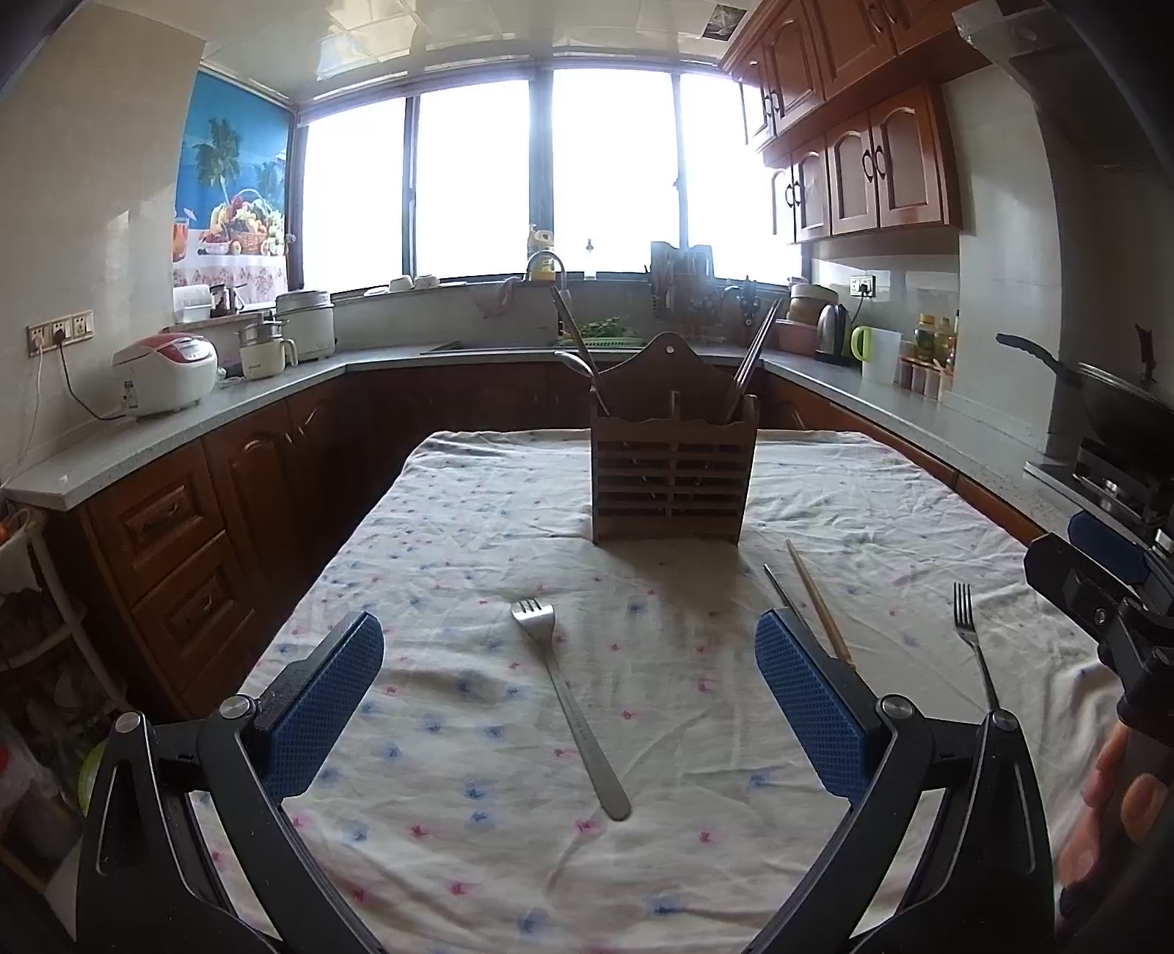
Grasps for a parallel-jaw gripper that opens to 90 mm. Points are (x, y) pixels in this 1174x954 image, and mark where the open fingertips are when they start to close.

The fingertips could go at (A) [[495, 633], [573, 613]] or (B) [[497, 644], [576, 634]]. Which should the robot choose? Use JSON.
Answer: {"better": "A", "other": "slips"}

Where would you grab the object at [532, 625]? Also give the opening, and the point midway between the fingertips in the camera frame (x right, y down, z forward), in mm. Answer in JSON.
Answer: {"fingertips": [[500, 630], [569, 619]], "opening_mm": 49, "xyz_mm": [-20, 99, 303]}

